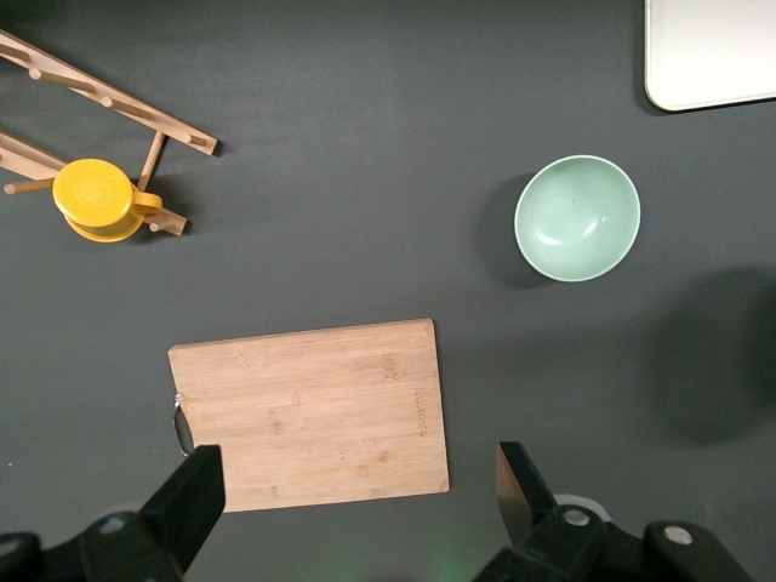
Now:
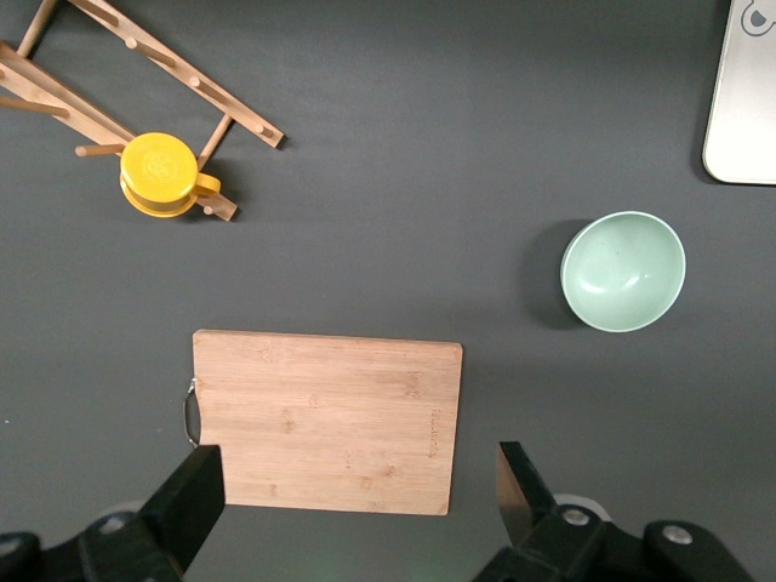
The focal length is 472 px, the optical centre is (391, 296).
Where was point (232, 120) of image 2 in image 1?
[164, 135]
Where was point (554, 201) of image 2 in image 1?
[499, 160]
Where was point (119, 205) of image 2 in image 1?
[73, 237]
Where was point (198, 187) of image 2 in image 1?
[138, 206]
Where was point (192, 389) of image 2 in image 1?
[177, 405]
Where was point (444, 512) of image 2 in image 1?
[446, 488]
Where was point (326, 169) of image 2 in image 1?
[266, 167]
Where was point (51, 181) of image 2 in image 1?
[5, 225]
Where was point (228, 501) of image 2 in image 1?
[231, 508]
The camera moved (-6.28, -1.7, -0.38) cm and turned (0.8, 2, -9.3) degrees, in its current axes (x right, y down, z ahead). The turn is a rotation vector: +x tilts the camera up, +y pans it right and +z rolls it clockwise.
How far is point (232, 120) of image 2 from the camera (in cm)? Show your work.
Match in image 1: (164, 135)
Lens distortion: small
Without the rotation = (164, 135) rotated by (-0.8, -2, 9.3) degrees = (174, 103)
Shift in x = 174 - 232 = -58 px
Pixels from centre = 174 - 391 = -217 px
Depth = (focal length * move right - pixels from centre * move ahead) / shift = (472 * (-6.28) - (-217) * (-0.38)) / (-58) = (-2964.16 - 82.46) / (-58) = -3046.62 / (-58) = 52.5 cm
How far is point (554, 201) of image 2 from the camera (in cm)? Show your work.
Match in image 1: (499, 160)
Lens distortion: small
Without the rotation = (499, 160) rotated by (-0.8, -2, 9.3) degrees = (501, 186)
Shift in x = 501 - 554 = -53 px
Pixels from centre = 501 - 391 = 110 px
Depth = (focal length * move right - pixels from centre * move ahead) / shift = (472 * (-6.28) - 110 * (-0.38)) / (-53) = (-2964.16 - (-41.8)) / (-53) = -2922.36 / (-53) = 55.1 cm
